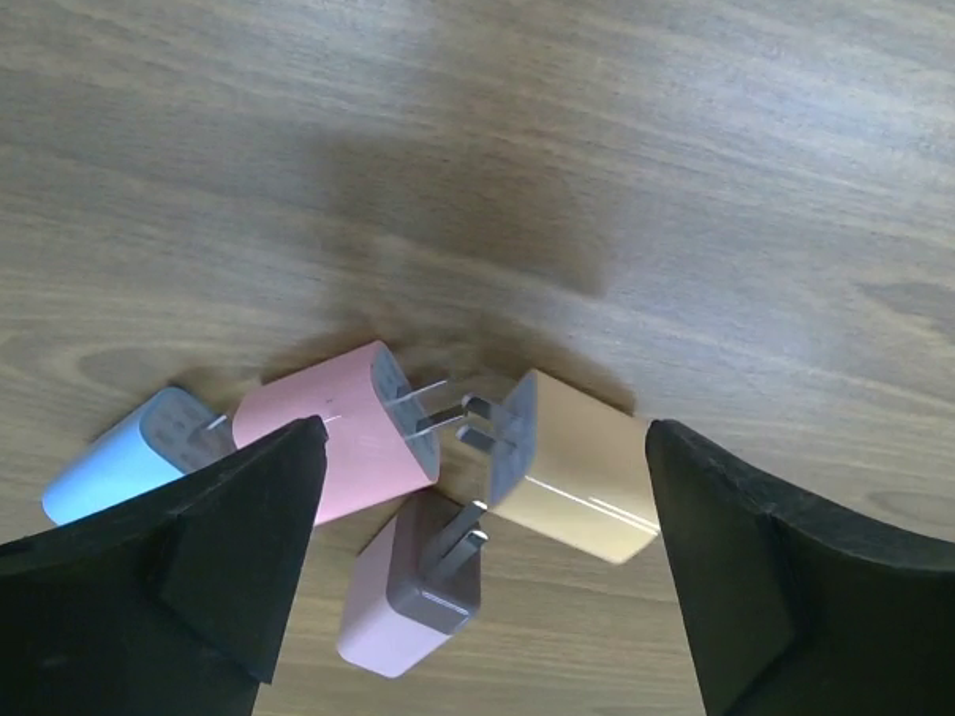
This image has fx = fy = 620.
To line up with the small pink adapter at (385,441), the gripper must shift left.
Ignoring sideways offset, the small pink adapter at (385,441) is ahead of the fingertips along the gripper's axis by 0.006m.
